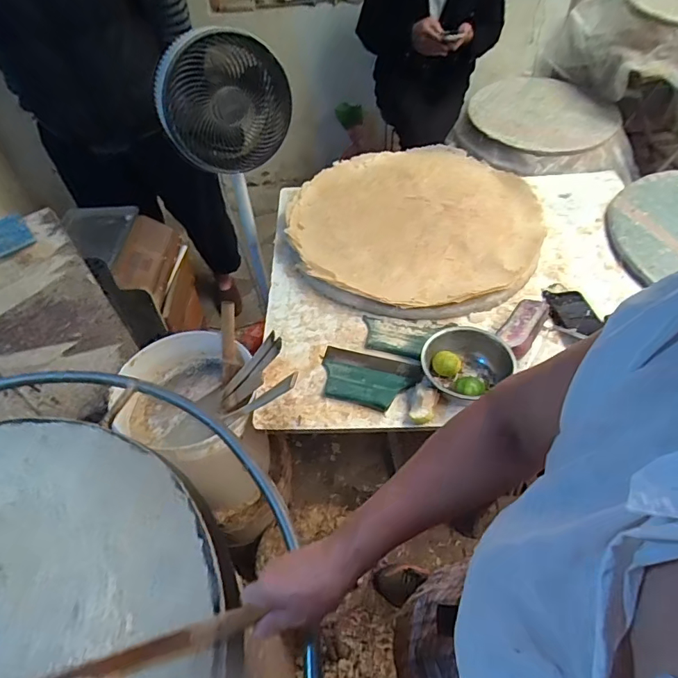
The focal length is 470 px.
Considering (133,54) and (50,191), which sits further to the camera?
(50,191)

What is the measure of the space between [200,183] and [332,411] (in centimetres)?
106.7

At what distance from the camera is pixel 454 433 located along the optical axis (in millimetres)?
451

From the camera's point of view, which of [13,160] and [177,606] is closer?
[177,606]

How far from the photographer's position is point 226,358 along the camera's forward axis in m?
1.018

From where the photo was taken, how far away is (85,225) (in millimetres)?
1394

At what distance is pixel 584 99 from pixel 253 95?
1.854 meters

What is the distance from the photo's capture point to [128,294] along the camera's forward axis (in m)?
1.256

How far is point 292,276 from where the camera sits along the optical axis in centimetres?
113.1

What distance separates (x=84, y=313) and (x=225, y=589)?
0.704 m

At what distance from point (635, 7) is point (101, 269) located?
7.026ft

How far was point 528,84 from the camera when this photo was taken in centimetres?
229.0

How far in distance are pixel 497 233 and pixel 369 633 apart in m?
1.055

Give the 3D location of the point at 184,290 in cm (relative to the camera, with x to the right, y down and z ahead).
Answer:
(-62.5, -19.8, 192.0)

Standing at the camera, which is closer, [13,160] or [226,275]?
[13,160]

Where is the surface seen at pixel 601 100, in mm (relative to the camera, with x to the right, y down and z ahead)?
(1220, -1110, 2207)

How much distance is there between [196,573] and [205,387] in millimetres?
516

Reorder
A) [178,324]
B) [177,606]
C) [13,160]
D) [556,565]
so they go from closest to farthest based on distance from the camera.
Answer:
[556,565] → [177,606] → [13,160] → [178,324]

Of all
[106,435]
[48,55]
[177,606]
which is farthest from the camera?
[48,55]

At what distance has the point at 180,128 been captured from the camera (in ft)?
3.414

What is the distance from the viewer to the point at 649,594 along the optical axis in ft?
0.731

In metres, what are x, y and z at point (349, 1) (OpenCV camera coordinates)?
(0.047, -1.486, 2.090)

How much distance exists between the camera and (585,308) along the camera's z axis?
3.316 feet
